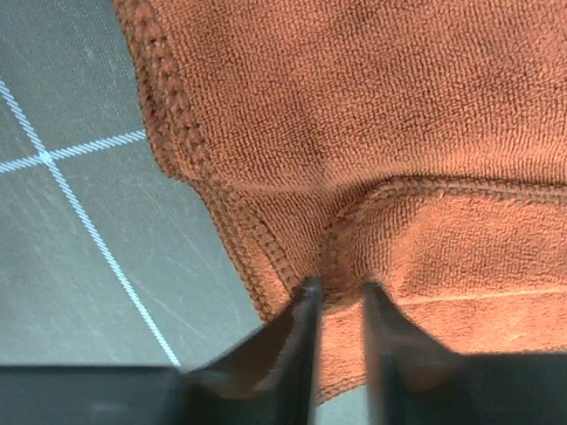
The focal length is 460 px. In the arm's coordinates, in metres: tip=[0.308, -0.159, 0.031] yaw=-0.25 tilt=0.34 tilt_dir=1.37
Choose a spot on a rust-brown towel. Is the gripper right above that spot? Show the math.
Rust-brown towel: at (479, 130)
Spot straight below the gripper: (341, 288)
Gap right in the picture: about 0.036 m
Gap up in the picture: about 0.054 m
Picture right, in the arm's axes = (cos(yaw), sin(yaw)) = (cos(-0.25), sin(-0.25)) = (0.969, -0.247)
Picture up, in the arm's axes = (-sin(yaw), cos(yaw)) = (0.247, 0.969)
Move = gap right * picture right + gap up * picture up = 0.036 * (0.969, -0.247) + 0.054 * (0.247, 0.969) = (0.048, 0.043) m
Goal = tip + move = (0.308, -0.159) + (0.048, 0.043) = (0.356, -0.116) m
Length of the move = sqrt(0.048^2 + 0.043^2) = 0.064 m
Lined up (within 0.02 m)? 0.064 >= 0.02, so no
